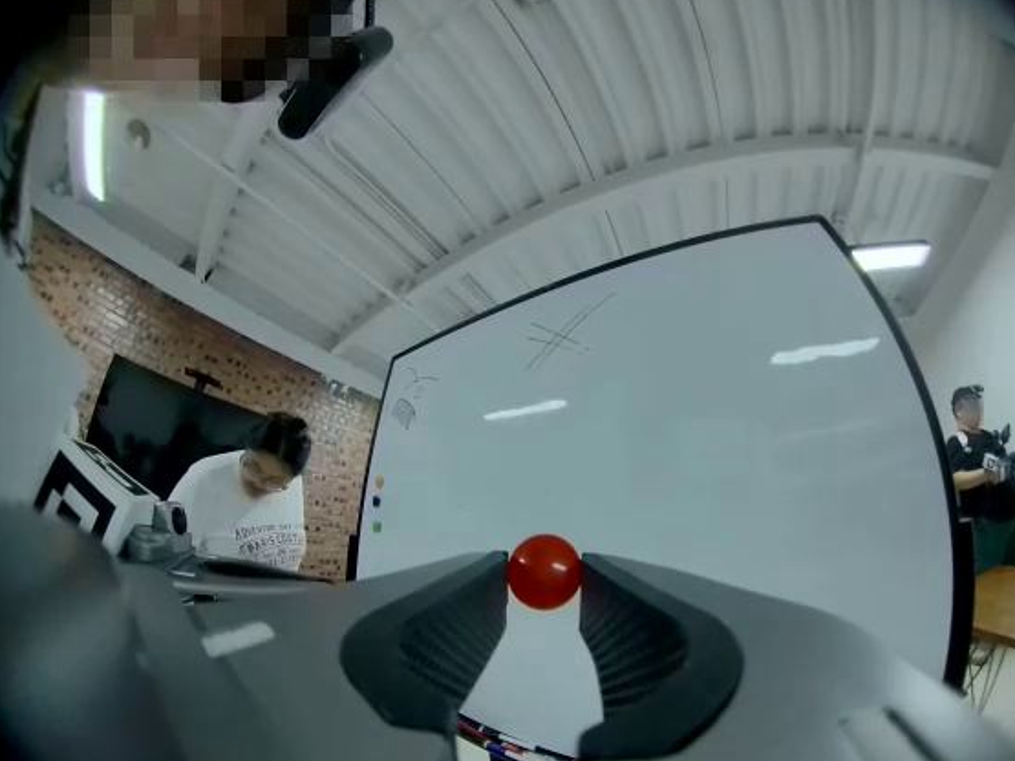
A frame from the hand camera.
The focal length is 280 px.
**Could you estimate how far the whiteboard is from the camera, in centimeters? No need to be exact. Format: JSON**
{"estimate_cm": 34}

